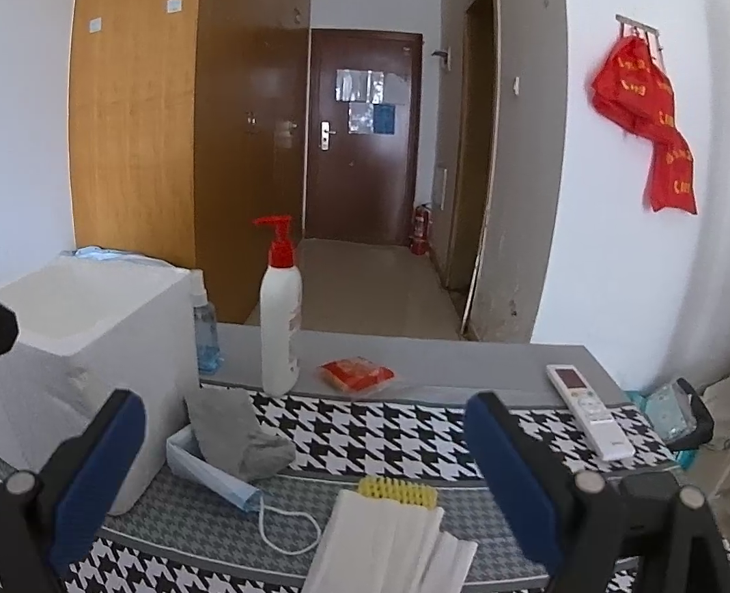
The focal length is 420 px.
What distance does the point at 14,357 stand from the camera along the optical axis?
0.684 ft

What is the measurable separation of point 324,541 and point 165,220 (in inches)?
56.58

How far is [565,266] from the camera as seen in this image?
1347mm

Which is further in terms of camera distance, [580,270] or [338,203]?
[338,203]

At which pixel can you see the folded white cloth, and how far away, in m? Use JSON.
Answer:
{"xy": [379, 564], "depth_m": 0.253}

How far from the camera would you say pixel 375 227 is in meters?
3.969

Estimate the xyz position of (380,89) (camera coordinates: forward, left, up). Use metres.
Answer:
(3.502, -0.185, 1.877)

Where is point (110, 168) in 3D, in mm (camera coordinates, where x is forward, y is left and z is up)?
(1346, 972, 497)

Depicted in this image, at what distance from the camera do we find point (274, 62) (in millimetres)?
2280

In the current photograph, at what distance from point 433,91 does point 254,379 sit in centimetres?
368.4

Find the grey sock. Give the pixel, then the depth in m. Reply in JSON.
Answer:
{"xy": [242, 437], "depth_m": 0.358}

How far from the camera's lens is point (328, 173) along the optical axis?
3.793 metres

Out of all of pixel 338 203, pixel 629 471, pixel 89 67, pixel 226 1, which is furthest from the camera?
pixel 338 203

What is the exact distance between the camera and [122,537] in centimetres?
24.8

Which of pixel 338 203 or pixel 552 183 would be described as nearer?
pixel 552 183

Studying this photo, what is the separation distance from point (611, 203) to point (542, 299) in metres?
0.426

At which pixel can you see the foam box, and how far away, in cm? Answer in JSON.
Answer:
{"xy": [85, 359], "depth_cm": 21.6}

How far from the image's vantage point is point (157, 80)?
1.226 metres

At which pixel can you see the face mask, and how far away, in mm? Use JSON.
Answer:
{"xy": [210, 474], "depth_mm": 286}

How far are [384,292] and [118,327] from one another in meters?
2.625

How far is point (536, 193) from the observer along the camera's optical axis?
1469 mm
